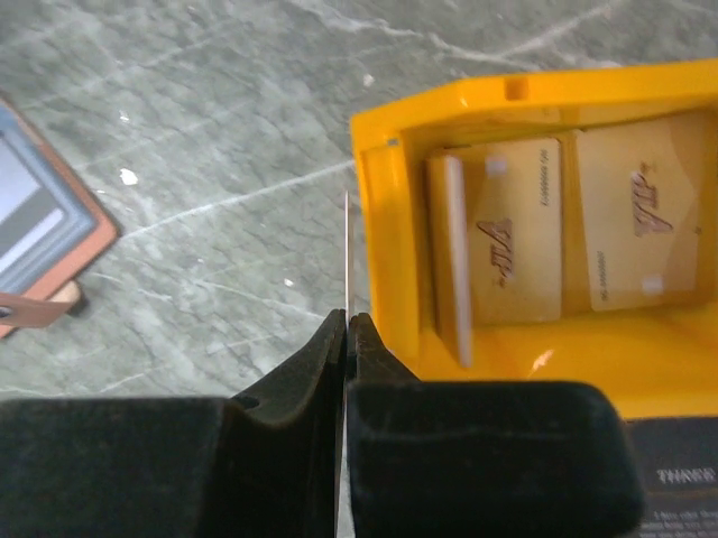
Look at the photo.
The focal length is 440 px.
Q1. Depth check: which is nearer the camera, point <329, 304> or point <680, 75>?
A: point <329, 304>
B: point <680, 75>
A1. B

Q2. Which is the closer of the two, point <268, 395> or point <274, 268>?
A: point <268, 395>
B: point <274, 268>
A2. A

Q3. Find the distance between point <185, 322> and the camera.
A: 24.1 centimeters
B: 50.2 centimeters
A3. A

Q4. How long would a straight line from point <185, 322> to point <251, 154> be?
A: 18.0 centimeters
B: 9.9 centimeters
A4. B

